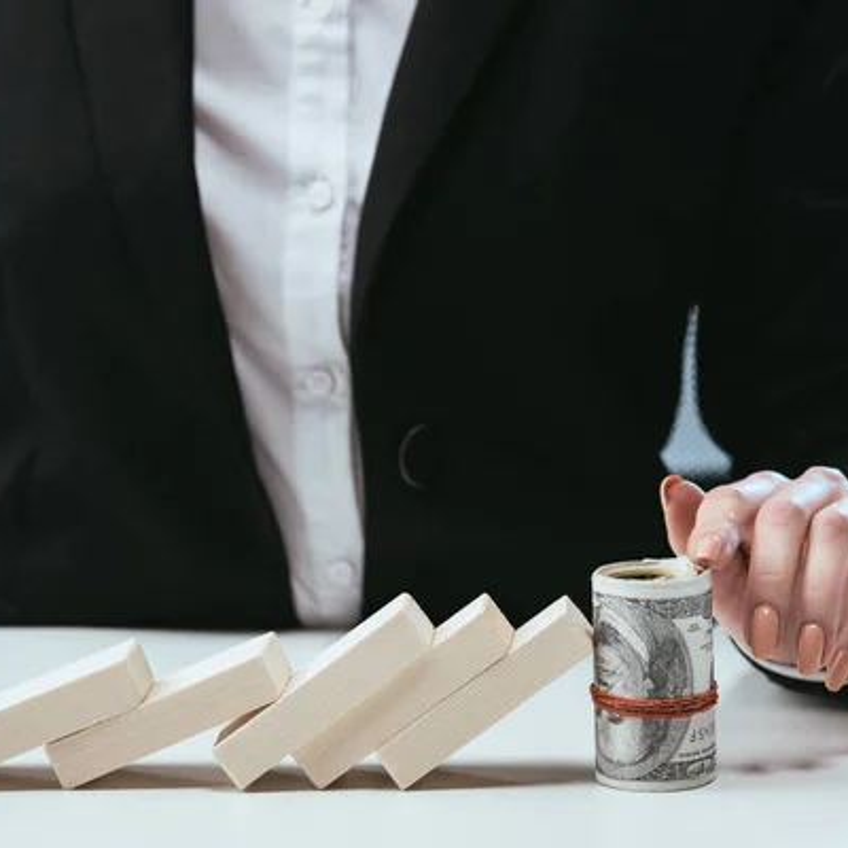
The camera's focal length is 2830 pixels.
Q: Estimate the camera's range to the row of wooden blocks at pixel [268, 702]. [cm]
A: 82.4 cm
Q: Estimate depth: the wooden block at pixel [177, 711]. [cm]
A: 82.7 cm
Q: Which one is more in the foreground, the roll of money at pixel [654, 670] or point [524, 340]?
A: the roll of money at pixel [654, 670]
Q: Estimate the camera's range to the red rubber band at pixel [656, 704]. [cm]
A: 81.0 cm
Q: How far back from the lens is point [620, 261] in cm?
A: 104.3 cm
